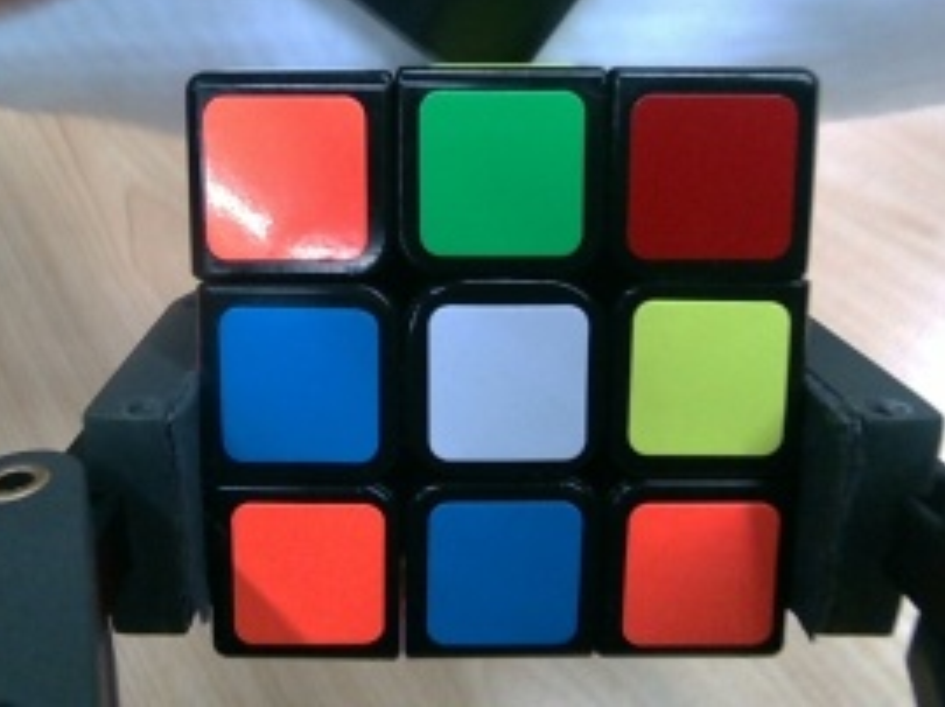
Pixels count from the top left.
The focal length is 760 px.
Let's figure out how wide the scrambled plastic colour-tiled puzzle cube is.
Maybe 5.9 cm.

